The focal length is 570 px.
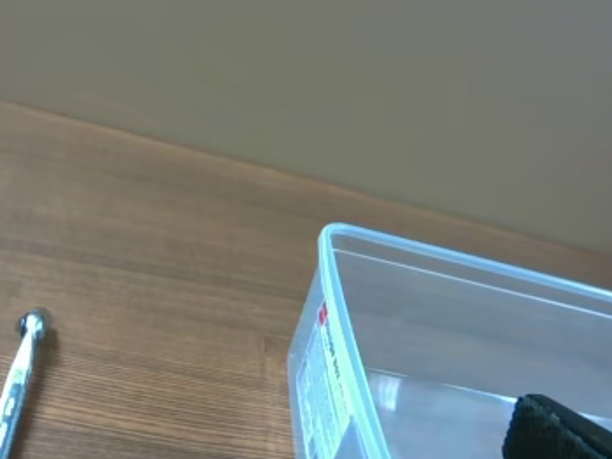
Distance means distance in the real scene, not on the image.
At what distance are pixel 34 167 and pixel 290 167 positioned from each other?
0.271 meters

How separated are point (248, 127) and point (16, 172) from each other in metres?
0.241

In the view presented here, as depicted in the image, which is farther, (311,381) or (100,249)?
(100,249)

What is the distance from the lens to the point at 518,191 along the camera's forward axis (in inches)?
26.72

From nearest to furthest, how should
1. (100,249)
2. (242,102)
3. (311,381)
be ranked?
(311,381) → (100,249) → (242,102)

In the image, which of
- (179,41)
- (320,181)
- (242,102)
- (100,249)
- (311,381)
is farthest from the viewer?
(320,181)

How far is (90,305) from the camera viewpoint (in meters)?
0.351

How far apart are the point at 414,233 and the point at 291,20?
24.9 cm

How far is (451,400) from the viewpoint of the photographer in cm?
40.0

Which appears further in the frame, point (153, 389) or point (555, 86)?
point (555, 86)

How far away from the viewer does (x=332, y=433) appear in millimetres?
255

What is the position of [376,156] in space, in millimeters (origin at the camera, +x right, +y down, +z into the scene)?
(75, -80, 635)

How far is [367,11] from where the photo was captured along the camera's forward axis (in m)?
0.550

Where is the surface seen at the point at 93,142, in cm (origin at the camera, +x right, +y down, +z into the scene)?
(-20.8, -8.5, 53.8)

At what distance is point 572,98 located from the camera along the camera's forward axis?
0.623 meters

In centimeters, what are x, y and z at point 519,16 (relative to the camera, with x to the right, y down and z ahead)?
(20.5, -20.6, 57.0)

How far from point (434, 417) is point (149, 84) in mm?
405

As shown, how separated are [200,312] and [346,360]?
0.530 ft

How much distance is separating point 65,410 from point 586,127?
59.2cm

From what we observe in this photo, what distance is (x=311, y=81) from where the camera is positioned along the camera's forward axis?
581mm

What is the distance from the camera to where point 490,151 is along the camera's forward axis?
64.6cm

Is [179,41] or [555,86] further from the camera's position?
[555,86]

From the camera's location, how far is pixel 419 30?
0.566 m
